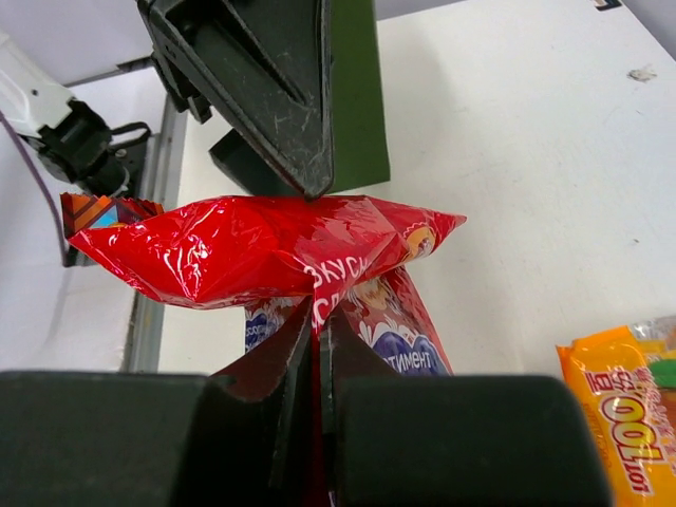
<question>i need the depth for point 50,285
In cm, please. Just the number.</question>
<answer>54.5</answer>
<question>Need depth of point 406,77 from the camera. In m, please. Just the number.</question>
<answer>0.625</answer>
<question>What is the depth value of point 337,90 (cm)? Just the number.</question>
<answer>40.5</answer>
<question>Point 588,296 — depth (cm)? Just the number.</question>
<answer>41.1</answer>
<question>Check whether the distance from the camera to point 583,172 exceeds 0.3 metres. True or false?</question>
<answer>true</answer>
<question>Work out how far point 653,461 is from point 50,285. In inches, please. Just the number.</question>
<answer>25.9</answer>
